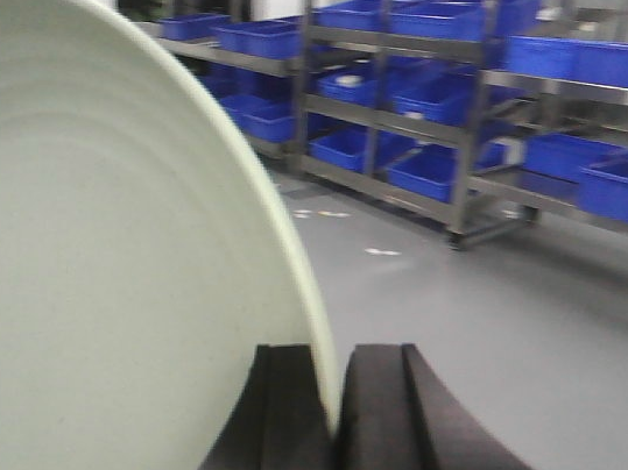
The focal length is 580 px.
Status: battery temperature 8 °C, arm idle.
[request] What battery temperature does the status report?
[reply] The reported battery temperature is 8 °C.
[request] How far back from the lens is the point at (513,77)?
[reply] 2.26 m
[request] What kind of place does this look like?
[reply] It looks like an indoor storage or work area with metal shelving and a smooth grey floor.
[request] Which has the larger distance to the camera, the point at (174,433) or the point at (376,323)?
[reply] The point at (376,323)
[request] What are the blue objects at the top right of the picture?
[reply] Blue plastic bins
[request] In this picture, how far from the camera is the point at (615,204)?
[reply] 2.03 m
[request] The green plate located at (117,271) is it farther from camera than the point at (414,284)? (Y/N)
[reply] N
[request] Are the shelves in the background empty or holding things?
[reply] Holding things
